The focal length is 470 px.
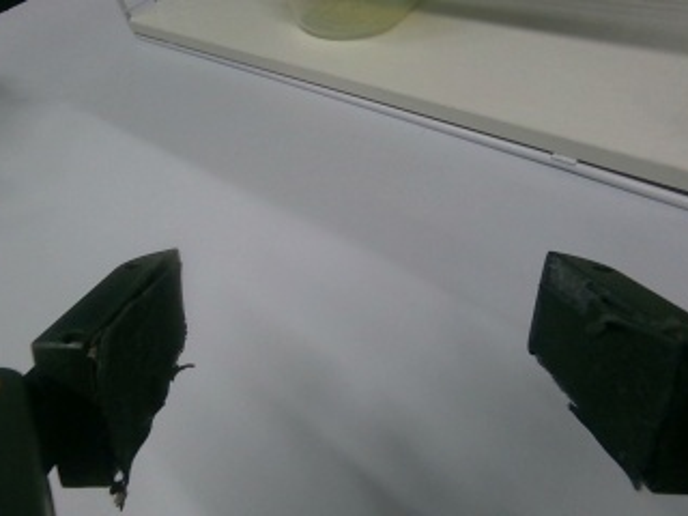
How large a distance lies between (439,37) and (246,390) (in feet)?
0.713

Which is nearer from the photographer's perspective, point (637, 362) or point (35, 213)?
point (637, 362)

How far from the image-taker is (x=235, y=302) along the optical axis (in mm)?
185

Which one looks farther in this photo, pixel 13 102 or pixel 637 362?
pixel 13 102

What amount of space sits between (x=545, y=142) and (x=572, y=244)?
50mm

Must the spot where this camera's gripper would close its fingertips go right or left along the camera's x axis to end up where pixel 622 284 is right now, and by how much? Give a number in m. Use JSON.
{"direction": "right", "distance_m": 0.046}

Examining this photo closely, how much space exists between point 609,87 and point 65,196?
0.275 meters

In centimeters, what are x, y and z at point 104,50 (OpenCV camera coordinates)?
(-19.0, -16.5, 35.6)

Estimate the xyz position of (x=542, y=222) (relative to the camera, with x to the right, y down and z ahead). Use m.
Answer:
(0.078, -0.014, 0.191)

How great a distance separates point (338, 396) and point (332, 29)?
0.216 meters

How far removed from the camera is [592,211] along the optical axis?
0.627ft

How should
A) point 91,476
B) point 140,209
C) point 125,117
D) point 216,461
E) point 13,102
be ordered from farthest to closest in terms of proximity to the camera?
1. point 13,102
2. point 125,117
3. point 140,209
4. point 216,461
5. point 91,476

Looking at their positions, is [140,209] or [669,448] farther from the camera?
[140,209]

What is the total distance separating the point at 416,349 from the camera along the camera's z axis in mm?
162

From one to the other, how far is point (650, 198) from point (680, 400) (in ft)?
0.502

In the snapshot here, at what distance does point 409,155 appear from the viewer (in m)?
0.227

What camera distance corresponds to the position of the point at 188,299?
0.620ft

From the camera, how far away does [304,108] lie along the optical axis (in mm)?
265

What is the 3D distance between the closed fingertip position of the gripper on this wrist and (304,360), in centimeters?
6.2

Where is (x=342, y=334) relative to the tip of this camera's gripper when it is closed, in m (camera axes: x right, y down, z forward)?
(-0.001, 0.021, 0.057)

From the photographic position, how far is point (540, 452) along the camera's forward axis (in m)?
0.137

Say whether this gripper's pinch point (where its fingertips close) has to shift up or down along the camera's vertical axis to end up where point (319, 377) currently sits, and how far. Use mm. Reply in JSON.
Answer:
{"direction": "down", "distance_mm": 34}

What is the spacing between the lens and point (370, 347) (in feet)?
0.542

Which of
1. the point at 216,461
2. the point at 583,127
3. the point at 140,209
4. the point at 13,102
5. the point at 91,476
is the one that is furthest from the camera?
the point at 13,102

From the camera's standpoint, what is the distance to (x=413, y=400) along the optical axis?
152mm

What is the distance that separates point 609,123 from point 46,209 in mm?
273

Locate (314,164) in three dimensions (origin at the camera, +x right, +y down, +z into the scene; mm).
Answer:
(-15, -46, 232)
